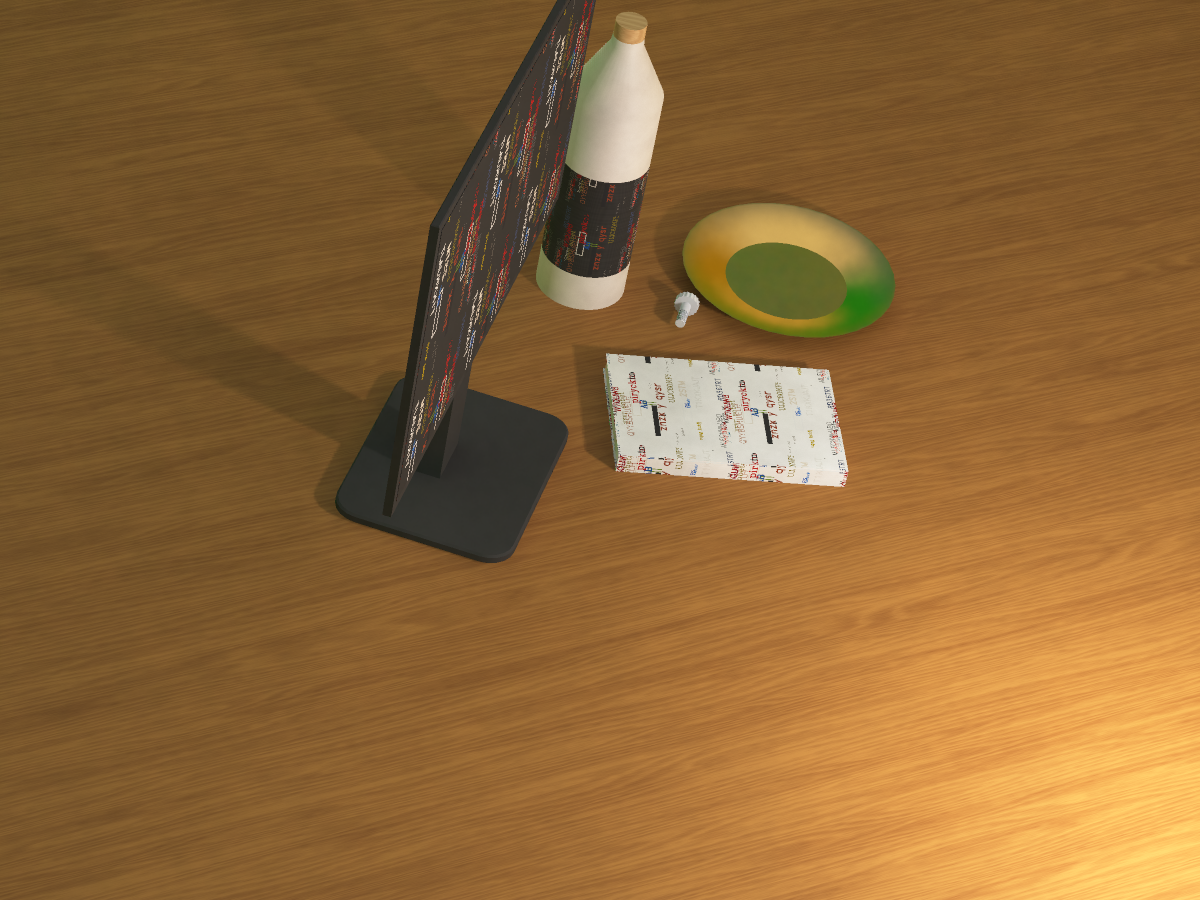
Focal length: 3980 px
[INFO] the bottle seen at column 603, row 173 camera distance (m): 3.77
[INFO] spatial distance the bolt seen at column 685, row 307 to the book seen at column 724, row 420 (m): 0.17
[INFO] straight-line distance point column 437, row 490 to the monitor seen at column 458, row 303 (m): 0.29
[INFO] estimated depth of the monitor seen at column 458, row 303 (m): 3.38
